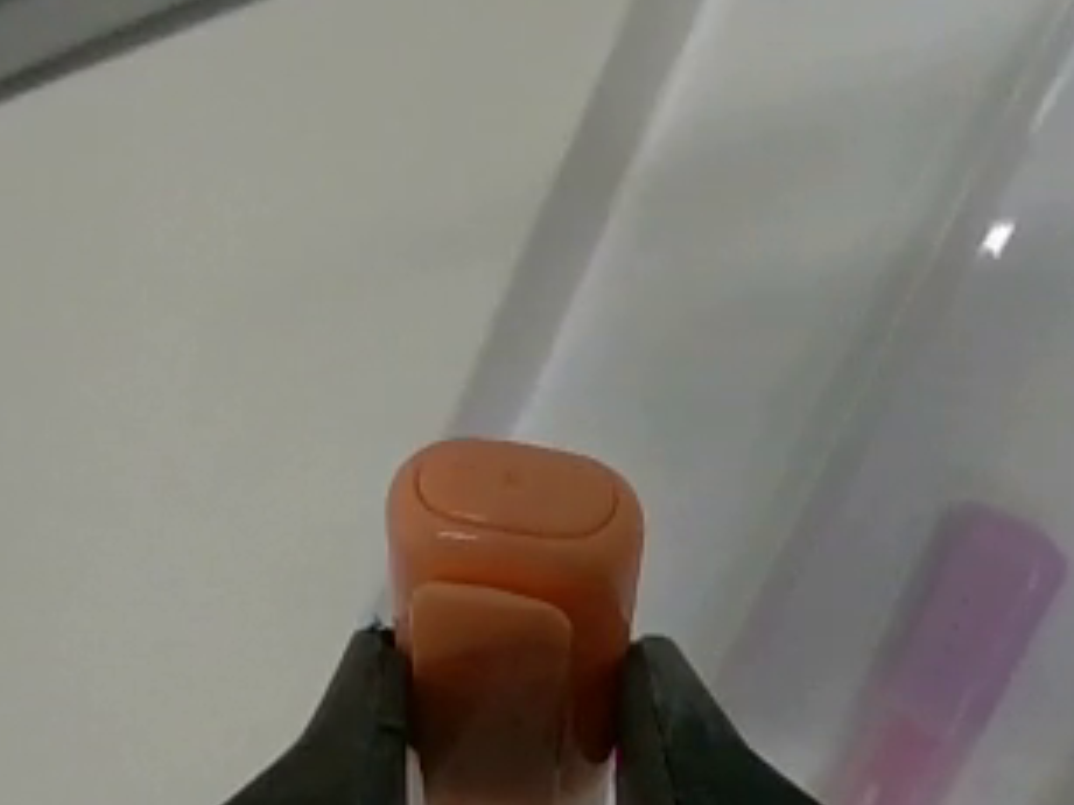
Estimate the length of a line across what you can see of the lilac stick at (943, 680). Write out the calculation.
True span: about 2.6 cm
Edges: (883, 650), (995, 707)
Span in pixels = sqrt((995 - 883)^2 + (707 - 650)^2) = 126 px
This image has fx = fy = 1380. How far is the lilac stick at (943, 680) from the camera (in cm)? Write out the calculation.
Distance = focal length * true span / span in pixels = 1380 * 2.6 / 126 = 28.5 cm
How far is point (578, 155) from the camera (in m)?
0.321
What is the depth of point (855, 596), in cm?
30.6
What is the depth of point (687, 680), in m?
0.127
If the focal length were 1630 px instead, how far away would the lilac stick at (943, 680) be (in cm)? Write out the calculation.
Distance = focal length * true span / span in pixels = 1630 * 2.6 / 126 = 33.6 cm
